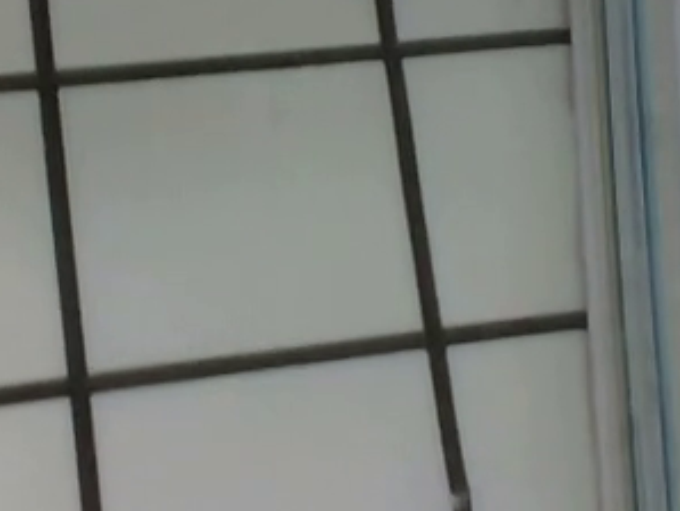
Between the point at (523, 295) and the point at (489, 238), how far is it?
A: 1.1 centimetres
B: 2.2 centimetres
A
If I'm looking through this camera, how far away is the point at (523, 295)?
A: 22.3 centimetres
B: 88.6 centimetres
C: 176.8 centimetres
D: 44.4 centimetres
A
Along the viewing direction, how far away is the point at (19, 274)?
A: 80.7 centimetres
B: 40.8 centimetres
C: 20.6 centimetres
C
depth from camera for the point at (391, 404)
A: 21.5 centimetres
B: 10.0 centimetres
A
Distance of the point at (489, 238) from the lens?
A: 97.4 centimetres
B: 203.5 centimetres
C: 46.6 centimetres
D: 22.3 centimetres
D
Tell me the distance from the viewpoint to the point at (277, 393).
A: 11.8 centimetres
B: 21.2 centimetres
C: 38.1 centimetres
B
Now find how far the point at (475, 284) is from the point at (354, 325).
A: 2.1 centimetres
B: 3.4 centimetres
A
